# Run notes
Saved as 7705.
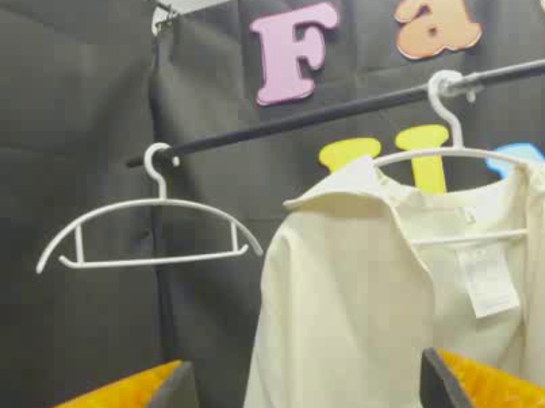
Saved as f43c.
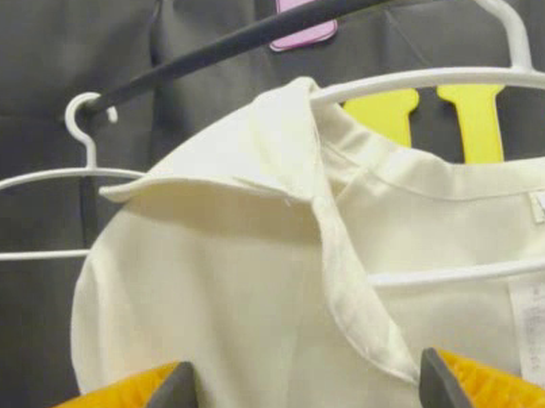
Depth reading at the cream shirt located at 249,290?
Approximately 14 centimeters.
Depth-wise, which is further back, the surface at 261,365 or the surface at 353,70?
The surface at 353,70.
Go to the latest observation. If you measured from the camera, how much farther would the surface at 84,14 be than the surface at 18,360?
Approximately 18 centimeters.
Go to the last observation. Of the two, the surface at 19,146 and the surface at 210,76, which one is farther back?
The surface at 210,76.
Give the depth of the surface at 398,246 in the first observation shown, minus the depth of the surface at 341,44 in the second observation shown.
-52 centimeters.
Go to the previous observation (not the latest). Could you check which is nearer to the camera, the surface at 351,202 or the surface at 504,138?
The surface at 351,202.
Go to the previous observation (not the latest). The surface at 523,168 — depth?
Approximately 29 centimeters.
